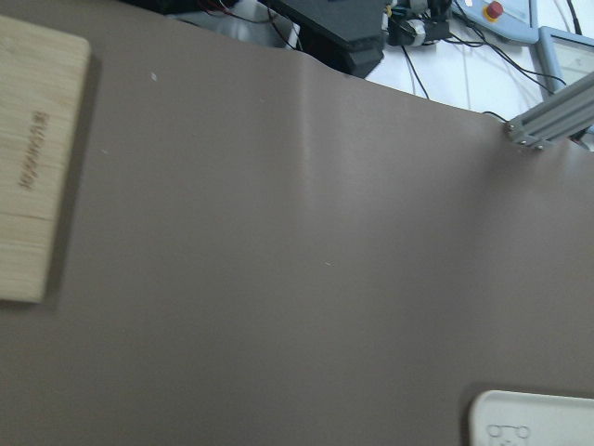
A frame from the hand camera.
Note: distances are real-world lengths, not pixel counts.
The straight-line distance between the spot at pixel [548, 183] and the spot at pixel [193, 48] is 51 cm.
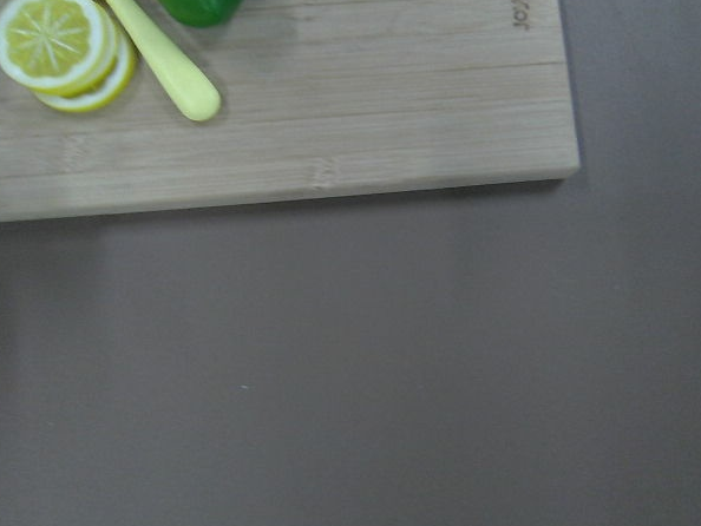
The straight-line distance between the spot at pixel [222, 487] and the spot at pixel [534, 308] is 20 cm.
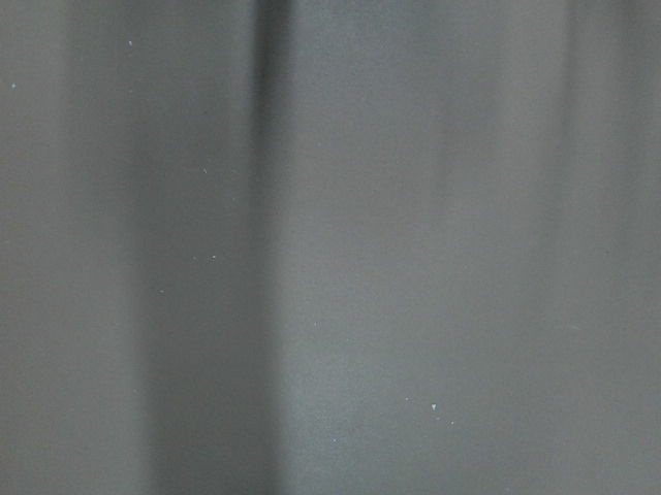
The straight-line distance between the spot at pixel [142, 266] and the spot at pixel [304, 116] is 15 cm.
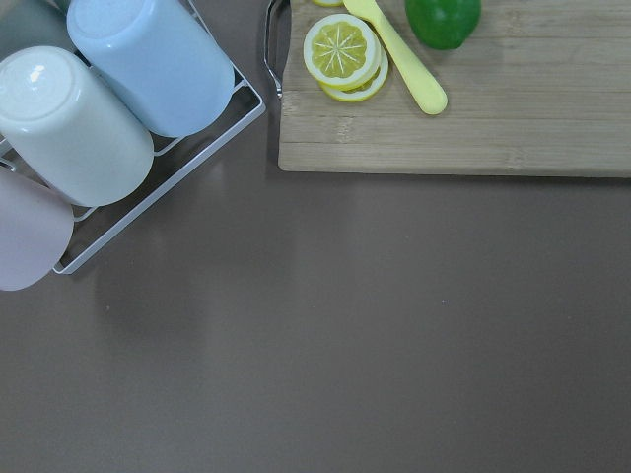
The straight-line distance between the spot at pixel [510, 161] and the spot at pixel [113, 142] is 29 cm.
